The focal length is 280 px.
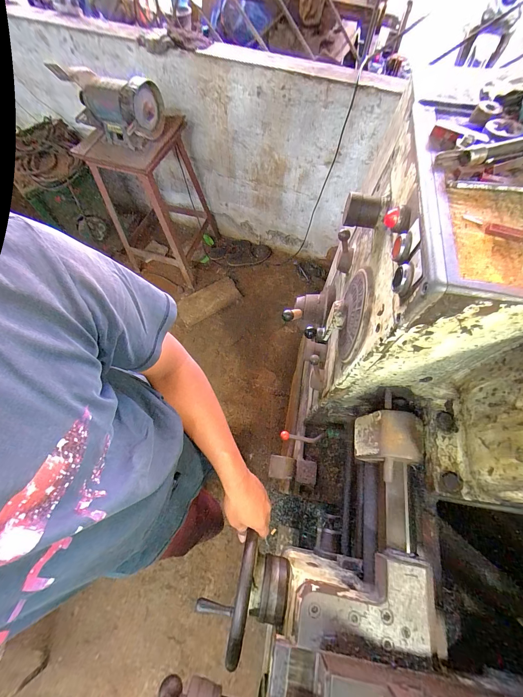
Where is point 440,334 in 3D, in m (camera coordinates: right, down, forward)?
(0.223, -0.017, 0.352)

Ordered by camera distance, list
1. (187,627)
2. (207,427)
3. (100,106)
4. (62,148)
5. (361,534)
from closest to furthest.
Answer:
(207,427)
(361,534)
(187,627)
(100,106)
(62,148)

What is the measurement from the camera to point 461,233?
31.4 centimetres

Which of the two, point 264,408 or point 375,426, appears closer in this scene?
point 375,426

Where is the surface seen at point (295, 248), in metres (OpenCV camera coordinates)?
(0.220, -0.646, 1.835)

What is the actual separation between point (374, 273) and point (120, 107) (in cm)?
138.1

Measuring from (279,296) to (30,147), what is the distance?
1532 millimetres

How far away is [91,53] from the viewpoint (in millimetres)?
1433

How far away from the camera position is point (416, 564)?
42.3cm

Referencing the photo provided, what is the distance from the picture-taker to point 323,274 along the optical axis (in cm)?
186.6

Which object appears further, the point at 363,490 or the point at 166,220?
the point at 166,220

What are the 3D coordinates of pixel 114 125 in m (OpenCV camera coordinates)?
(-0.633, -0.963, 1.222)

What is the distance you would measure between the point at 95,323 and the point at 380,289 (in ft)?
1.243

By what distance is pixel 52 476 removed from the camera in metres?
0.224

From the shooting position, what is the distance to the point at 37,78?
1.630 meters

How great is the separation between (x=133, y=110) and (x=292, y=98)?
2.256 ft

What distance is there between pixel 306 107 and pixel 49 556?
5.242 feet

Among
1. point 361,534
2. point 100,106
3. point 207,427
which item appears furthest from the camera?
point 100,106

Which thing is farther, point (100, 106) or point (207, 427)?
point (100, 106)

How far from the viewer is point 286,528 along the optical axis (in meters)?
1.138

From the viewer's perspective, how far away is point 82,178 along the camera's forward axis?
4.982ft

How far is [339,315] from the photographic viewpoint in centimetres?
51.9

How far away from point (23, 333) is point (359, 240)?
583 mm
